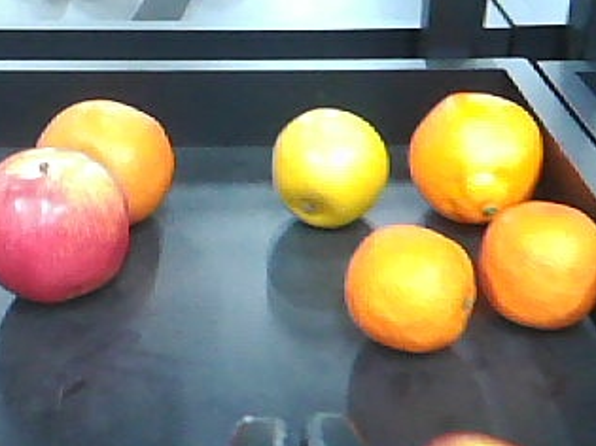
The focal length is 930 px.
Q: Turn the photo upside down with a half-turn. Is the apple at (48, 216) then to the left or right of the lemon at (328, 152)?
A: right
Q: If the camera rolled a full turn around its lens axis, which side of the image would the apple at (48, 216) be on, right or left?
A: left
